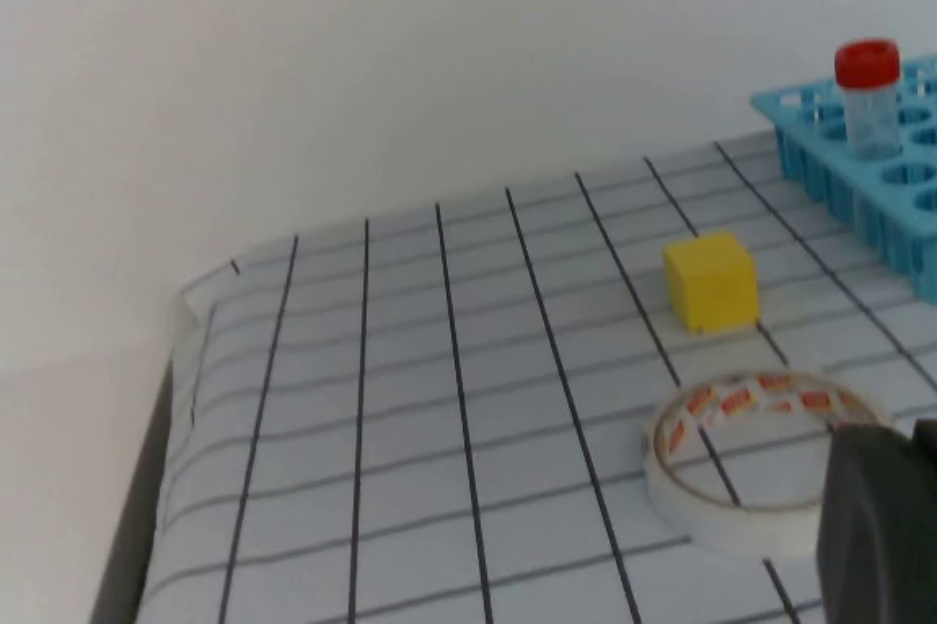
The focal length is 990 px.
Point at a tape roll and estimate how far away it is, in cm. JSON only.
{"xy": [776, 530], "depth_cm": 35.2}
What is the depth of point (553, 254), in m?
0.61
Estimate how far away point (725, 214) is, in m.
0.62
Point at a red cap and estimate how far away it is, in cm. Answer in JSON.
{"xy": [867, 62], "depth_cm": 50.5}
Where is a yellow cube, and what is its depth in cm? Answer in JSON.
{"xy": [711, 272], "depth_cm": 48.5}
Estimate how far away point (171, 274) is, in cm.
71.5
